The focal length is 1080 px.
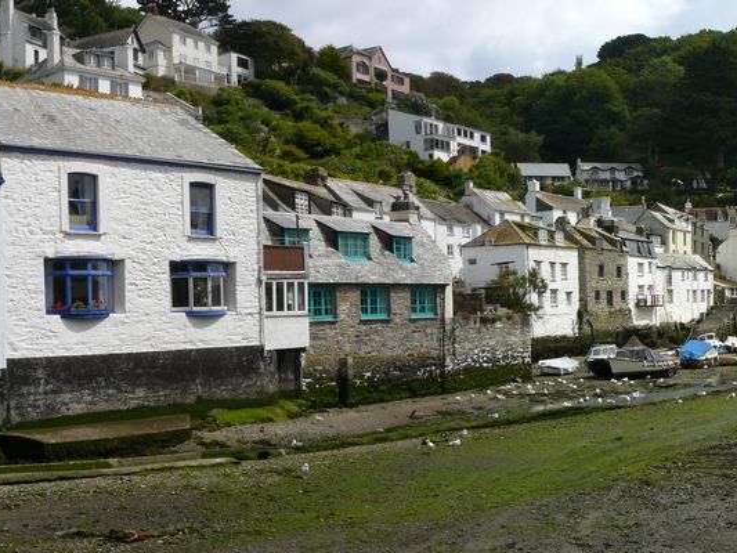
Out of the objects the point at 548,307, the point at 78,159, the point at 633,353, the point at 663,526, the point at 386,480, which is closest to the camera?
the point at 663,526

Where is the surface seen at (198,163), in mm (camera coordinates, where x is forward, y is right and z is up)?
(29364, -4489, 2999)

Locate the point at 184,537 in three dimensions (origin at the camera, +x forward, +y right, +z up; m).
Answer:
(17.59, -2.91, -4.15)

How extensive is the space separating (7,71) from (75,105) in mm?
54728

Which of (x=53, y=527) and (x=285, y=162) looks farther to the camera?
(x=285, y=162)

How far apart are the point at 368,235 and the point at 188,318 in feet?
31.2

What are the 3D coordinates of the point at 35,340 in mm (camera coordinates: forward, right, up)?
(26050, -7699, -1497)

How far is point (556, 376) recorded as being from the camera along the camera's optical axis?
45.0 m

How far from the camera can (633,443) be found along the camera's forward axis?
26.2 m

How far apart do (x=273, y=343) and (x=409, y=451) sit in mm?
6693

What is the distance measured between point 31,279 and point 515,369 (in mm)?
20897

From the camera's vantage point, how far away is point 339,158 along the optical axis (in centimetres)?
8001

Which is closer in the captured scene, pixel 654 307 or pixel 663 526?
pixel 663 526

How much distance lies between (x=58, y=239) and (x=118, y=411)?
4.41 m

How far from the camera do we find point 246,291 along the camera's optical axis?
3057 centimetres

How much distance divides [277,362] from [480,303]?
14.6 meters

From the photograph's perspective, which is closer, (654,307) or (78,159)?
(78,159)

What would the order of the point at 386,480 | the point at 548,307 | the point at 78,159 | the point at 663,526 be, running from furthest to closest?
the point at 548,307 → the point at 78,159 → the point at 386,480 → the point at 663,526

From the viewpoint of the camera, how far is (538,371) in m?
46.6

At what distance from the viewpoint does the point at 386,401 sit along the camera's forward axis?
113ft

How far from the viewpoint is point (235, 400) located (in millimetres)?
30025

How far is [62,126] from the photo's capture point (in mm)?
27843

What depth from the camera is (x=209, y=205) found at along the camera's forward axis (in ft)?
98.2
